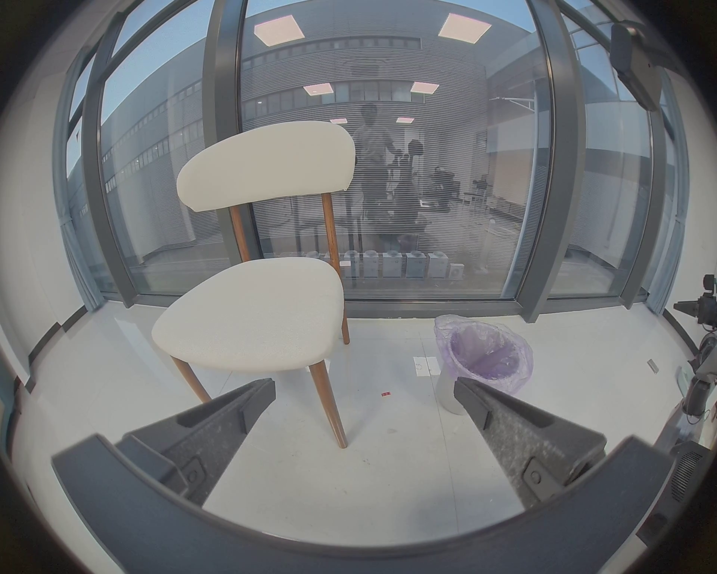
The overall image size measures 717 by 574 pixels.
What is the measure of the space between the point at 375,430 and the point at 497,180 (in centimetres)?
103.2

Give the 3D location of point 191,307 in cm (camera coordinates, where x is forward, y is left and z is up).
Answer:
(32.8, 34.8, -4.3)

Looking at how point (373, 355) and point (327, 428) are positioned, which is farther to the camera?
point (373, 355)

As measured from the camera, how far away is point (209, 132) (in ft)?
1.494

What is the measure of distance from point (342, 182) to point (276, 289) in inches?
10.00

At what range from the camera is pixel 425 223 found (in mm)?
766

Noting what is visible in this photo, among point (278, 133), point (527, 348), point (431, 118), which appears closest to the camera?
point (278, 133)

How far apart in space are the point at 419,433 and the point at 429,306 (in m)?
0.576

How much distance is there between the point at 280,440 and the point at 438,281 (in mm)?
893

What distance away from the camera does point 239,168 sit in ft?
1.119

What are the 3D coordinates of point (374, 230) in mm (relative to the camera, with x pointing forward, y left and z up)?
(792, -70, 235)

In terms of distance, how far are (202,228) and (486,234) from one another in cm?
135.2

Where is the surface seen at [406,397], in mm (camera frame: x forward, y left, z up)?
(585, -161, -366)

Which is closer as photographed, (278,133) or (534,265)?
(278,133)

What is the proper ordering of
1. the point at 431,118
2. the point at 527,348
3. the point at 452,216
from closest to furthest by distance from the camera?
the point at 527,348, the point at 431,118, the point at 452,216

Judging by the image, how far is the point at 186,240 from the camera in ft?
2.656

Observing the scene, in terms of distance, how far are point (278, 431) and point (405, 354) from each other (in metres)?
0.530

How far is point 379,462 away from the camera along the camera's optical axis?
0.415 m

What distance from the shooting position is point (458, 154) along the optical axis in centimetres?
61.5

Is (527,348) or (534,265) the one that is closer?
(527,348)

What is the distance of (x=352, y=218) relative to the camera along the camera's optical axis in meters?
0.770

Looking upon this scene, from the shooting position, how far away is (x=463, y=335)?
1.627ft

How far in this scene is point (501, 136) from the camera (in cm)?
54.9
